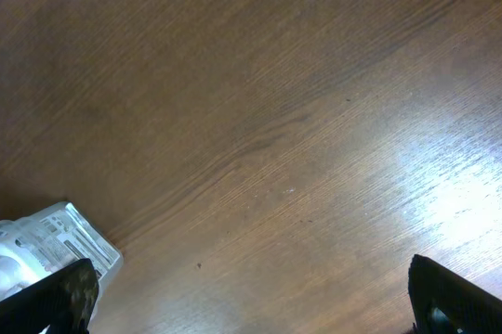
For the fingertips to be even with the white bottle at pixel (x=26, y=247), the arm must advance 16.0 centimeters.
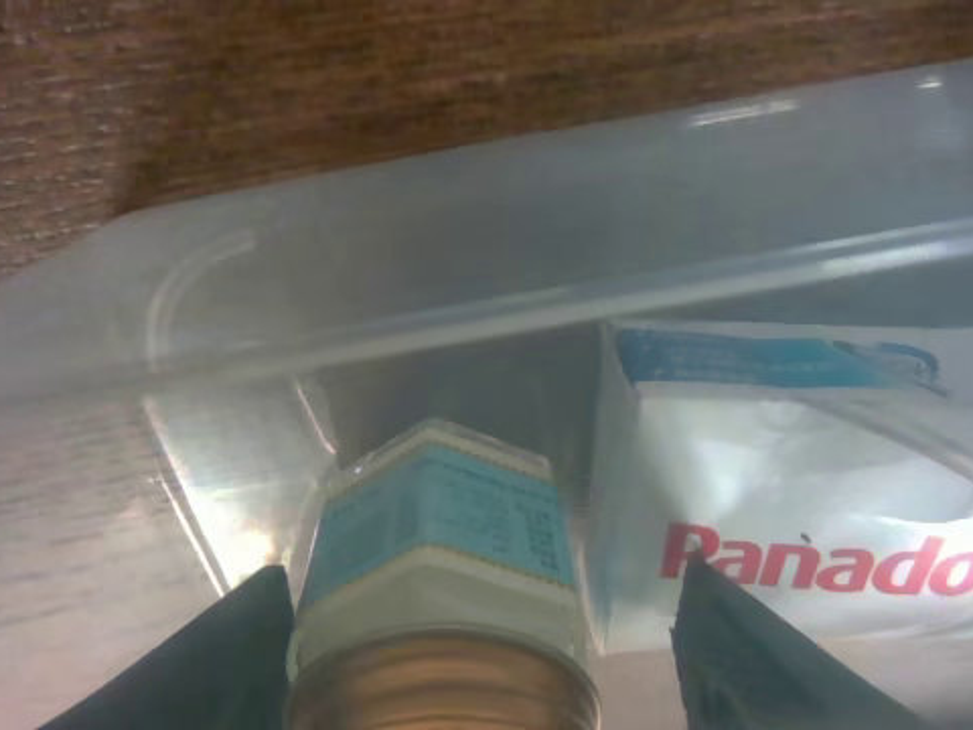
For the fingertips to be even with the container at pixel (x=102, y=428), the arm must advance 2.8 centimeters.
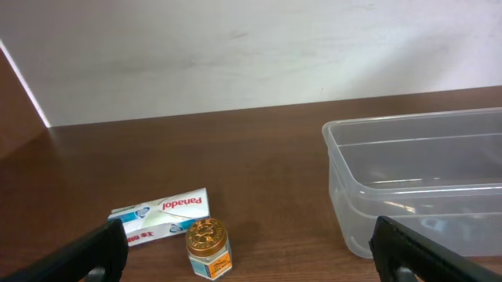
For the fingertips to be even with the small gold-lidded jar at pixel (x=208, y=246), the arm must advance 9.7 centimeters.
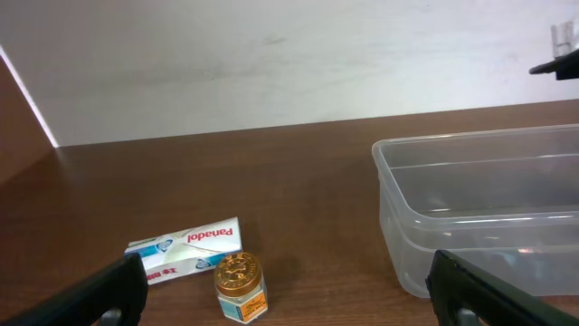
For the fingertips to be even with the box at pixel (x=179, y=254), the arm must advance 15.4 centimeters.
